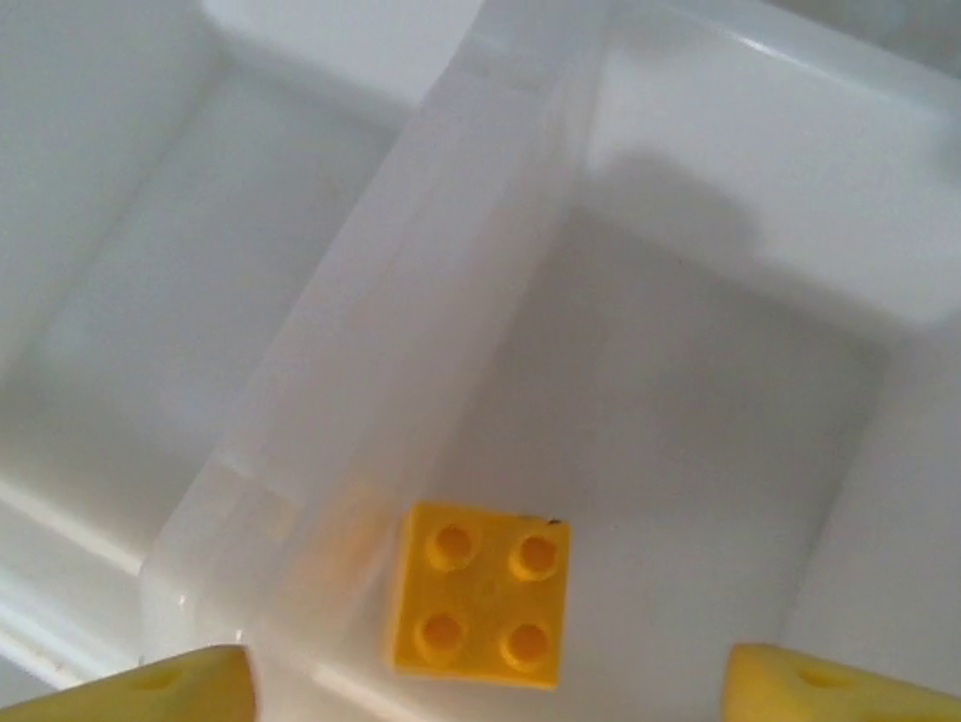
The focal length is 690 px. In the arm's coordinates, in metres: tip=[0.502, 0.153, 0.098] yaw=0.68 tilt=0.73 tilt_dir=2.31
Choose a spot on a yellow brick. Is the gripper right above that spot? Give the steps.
Yellow brick: at (481, 594)
Where the gripper would land: (500, 660)
Error right in the image ≈ -0.004 m
Error up in the image ≈ 0.013 m
Image right, in the arm's axes = (cos(yaw), sin(yaw)) = (cos(0.68), sin(0.68)) = (0.778, 0.629)
Image up, in the arm's axes = (-sin(yaw), cos(yaw)) = (-0.629, 0.778)
Move = error right × image right + error up × image up = -0.004 × (0.778, 0.629) + 0.013 × (-0.629, 0.778) = (-0.011, 0.008) m
New position = tip + move = (0.502, 0.153) + (-0.011, 0.008) = (0.491, 0.161) m
Distance to move = √((-0.011)² + 0.008²) = 0.014 m
Lined up (within 0.02 m)? 0.014 < 0.02, so yes
